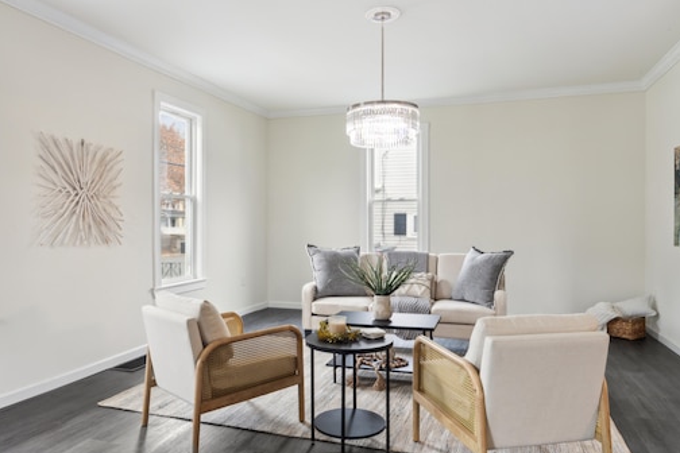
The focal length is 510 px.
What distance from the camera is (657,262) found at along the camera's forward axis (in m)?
5.29

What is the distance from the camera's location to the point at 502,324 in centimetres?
219

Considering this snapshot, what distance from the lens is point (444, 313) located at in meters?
4.56

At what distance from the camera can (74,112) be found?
384 centimetres

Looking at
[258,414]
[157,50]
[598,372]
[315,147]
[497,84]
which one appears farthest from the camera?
[315,147]

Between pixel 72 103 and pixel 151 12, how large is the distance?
2.99 ft

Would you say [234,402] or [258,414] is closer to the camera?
[234,402]

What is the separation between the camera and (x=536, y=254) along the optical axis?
6.08 m

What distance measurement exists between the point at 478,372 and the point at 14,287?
3.01m

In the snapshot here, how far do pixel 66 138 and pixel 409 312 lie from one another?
3197 millimetres

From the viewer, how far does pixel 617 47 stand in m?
4.61

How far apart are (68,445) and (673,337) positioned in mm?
5017

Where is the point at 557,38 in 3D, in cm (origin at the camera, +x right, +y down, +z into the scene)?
(181, -156, 434)

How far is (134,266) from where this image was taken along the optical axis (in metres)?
4.47

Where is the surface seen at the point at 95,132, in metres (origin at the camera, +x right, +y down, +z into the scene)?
(-1.96, -0.75, 4.04)

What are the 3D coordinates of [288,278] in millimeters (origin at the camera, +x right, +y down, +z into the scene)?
(-723, 721, 7052)

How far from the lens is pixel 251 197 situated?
6.71 meters

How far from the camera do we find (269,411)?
3211 millimetres

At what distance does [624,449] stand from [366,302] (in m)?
2.54

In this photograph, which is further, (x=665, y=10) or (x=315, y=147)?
(x=315, y=147)

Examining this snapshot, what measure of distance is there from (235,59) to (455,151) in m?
2.92

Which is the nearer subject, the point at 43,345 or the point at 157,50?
the point at 43,345

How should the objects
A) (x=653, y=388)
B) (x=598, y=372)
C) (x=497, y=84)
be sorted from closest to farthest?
1. (x=598, y=372)
2. (x=653, y=388)
3. (x=497, y=84)
